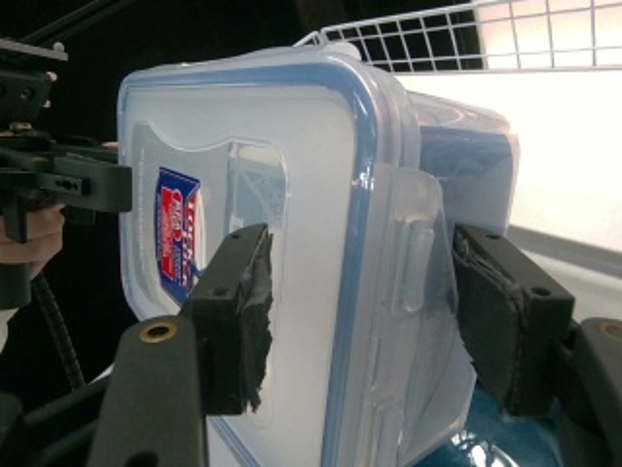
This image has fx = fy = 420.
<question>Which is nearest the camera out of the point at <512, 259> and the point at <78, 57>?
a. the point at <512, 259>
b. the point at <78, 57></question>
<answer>a</answer>
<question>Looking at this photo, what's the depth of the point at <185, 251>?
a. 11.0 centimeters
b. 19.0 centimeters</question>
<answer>b</answer>
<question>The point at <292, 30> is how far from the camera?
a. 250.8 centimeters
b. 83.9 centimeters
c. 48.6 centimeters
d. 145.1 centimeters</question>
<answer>d</answer>
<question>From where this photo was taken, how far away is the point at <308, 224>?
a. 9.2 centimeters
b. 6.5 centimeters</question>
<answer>a</answer>
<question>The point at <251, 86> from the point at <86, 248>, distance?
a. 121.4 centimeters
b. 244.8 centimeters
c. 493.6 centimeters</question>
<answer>a</answer>
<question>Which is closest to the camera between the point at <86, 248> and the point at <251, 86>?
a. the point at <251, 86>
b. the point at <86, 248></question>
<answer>a</answer>
